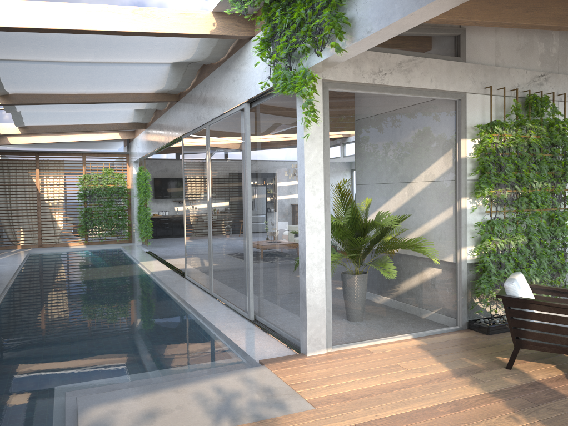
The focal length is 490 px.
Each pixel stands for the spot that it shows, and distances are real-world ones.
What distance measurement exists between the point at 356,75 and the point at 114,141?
13557mm

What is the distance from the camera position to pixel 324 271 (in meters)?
4.78

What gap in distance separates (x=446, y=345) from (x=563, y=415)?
161 cm

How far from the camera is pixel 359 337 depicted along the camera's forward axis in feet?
16.5

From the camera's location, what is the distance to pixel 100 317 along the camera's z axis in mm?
6740

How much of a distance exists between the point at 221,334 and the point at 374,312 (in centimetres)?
183

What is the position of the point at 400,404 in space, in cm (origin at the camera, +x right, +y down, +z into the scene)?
(86, 141, 361)

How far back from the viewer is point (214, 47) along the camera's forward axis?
6.53 meters

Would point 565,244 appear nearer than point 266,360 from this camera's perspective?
No

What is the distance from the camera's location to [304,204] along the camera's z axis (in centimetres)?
468

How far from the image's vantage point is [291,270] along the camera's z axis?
5230mm

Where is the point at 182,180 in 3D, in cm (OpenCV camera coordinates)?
(-395, -125, 1907)

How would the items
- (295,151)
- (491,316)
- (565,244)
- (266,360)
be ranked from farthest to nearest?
(565,244) > (491,316) > (295,151) > (266,360)

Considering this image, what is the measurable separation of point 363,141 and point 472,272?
210cm

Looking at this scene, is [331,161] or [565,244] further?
[565,244]

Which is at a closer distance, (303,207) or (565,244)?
(303,207)

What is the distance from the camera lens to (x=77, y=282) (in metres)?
9.61

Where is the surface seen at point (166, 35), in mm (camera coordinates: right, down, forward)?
(-1301, -1968, 5453)

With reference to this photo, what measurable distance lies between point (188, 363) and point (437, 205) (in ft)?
10.1

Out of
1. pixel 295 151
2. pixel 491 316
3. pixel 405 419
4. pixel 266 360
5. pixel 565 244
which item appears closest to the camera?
pixel 405 419

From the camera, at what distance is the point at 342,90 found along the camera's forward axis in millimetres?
4870

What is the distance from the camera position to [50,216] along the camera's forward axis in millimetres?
16568

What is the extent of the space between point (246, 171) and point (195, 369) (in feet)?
8.26
